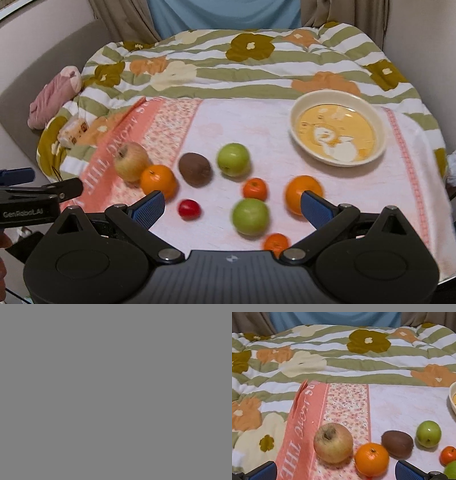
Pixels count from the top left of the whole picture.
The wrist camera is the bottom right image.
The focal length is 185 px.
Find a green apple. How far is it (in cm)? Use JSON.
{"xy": [428, 434], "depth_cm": 32.4}
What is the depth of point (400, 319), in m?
1.296
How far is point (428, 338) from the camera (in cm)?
109.4
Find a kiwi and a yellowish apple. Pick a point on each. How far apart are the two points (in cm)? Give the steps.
Kiwi: pixel (398, 444), depth ≈ 32.7 cm
Yellowish apple: pixel (332, 443), depth ≈ 31.1 cm
Gap across the image ≈ 12.0 cm
Depth gap = 32.7 - 31.1 = 1.6 cm
Straight-line distance = √(gap across the image² + depth gap²) = √(12.0² + 1.6²) = 12.1 cm
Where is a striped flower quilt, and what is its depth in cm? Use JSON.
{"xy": [339, 357], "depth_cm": 95.7}
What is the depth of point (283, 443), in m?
0.322
